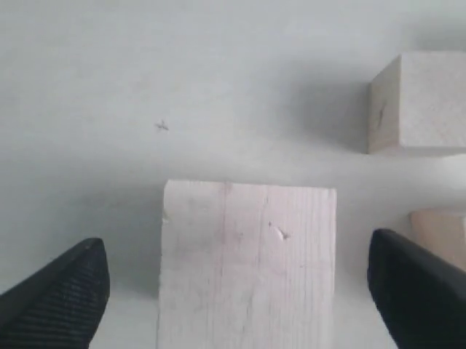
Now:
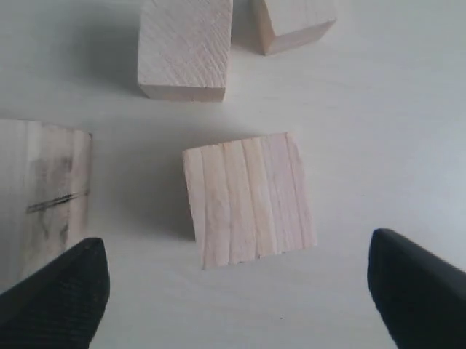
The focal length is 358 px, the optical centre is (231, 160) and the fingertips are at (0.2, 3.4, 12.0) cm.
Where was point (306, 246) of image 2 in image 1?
out of view
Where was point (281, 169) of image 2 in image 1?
out of view
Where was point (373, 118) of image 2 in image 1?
out of view
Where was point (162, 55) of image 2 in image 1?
[425, 116]
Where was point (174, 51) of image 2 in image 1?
[437, 112]
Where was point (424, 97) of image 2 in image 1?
out of view
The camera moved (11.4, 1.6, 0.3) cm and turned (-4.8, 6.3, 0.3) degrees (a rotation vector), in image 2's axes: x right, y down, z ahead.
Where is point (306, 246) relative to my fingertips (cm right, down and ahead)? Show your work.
Same point in image 1: out of view, so can't triangulate
Depth by eye ~ 17.9 cm
Right of the camera = (x - centre x) * depth / focal length = (306 - 231) * 17.9 / 358 = 3.8 cm
Down from the camera = (y - centre y) * depth / focal length = (246 - 160) * 17.9 / 358 = 4.3 cm
From the fingertips = (right, down, depth) - fingertips = (3.8, 4.3, 17.9) - (0.2, 3.4, 12.0) = (3.6, 0.9, 5.9) cm
Between the fingers? no
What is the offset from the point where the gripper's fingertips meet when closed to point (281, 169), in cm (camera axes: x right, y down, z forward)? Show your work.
Same point in image 1: out of view, so can't triangulate
Depth by eye ~ 18.1 cm
Right of the camera = (x - centre x) * depth / focal length = (281 - 231) * 18.1 / 358 = 2.5 cm
Down from the camera = (y - centre y) * depth / focal length = (169 - 160) * 18.1 / 358 = 0.5 cm
From the fingertips = (right, down, depth) - fingertips = (2.5, 0.5, 18.1) - (0.2, 3.4, 12.0) = (2.3, -2.9, 6.1) cm
Between the fingers? no
